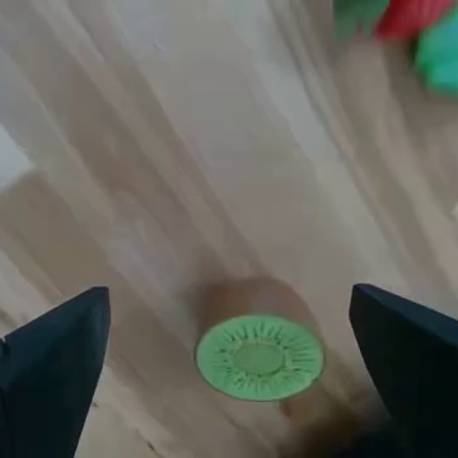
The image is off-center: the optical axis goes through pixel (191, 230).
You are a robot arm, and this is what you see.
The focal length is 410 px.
x, y, z in m of the halved kiwi relative to the camera (x forward, y left, z up)? Answer: (0.152, -0.023, -0.046)
